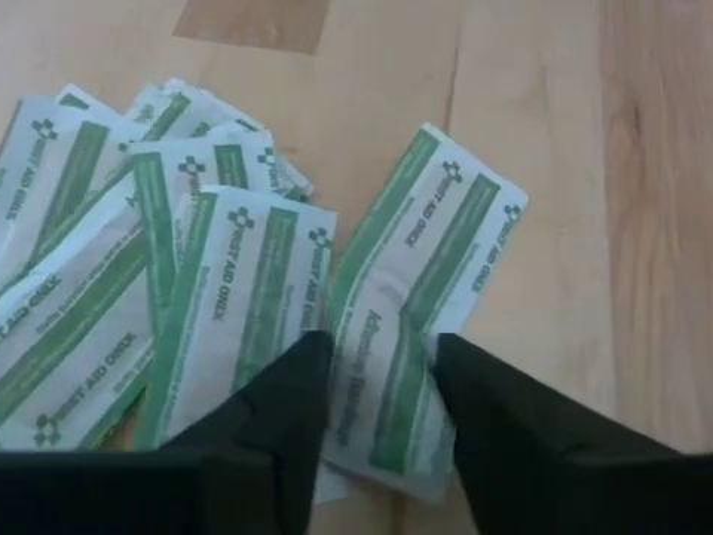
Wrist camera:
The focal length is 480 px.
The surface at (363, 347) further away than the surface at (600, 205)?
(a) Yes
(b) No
b
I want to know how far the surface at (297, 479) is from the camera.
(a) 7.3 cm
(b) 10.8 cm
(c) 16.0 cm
a
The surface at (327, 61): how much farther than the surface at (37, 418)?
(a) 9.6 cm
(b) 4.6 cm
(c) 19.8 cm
b
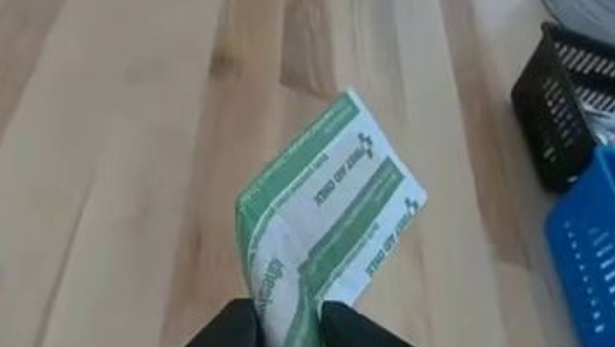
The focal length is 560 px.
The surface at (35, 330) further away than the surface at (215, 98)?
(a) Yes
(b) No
b
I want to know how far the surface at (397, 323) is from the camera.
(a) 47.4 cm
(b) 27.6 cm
b
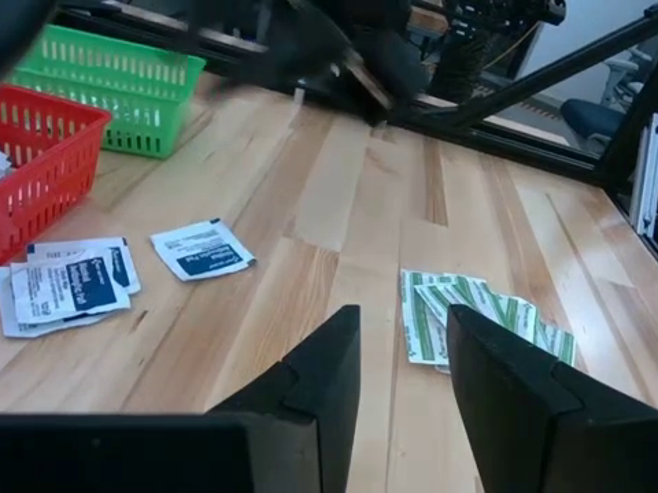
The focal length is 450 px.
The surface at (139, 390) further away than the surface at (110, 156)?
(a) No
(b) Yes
a
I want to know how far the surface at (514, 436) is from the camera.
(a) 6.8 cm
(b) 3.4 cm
a
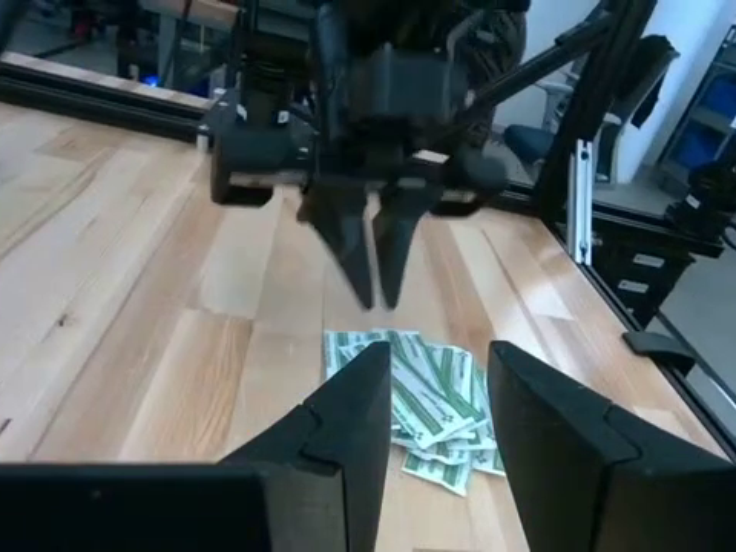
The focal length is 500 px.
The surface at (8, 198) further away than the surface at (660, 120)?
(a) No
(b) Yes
a
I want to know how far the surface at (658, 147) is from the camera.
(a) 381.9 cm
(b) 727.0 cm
a
